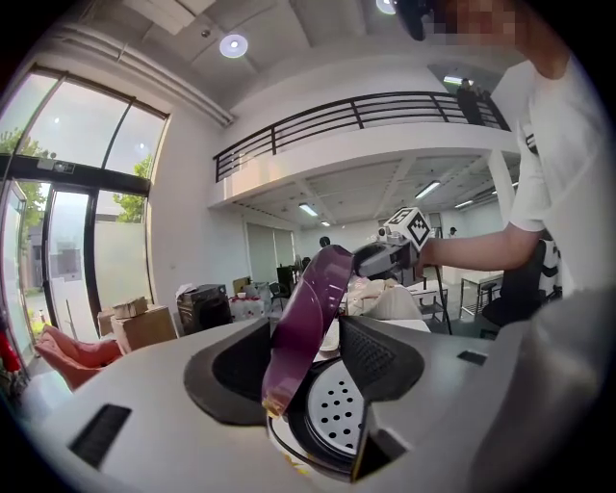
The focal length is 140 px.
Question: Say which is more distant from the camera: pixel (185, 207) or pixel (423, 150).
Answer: Pixel (185, 207).

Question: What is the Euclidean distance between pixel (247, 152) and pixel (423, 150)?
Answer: It's about 3.10 metres.

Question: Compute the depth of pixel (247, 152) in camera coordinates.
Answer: It's 2.56 metres away.

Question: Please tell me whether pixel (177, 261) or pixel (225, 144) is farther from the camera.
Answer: Pixel (225, 144).

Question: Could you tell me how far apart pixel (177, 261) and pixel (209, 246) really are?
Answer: Just about 0.77 metres.

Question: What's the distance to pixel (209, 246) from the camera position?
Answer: It's 2.72 metres away.

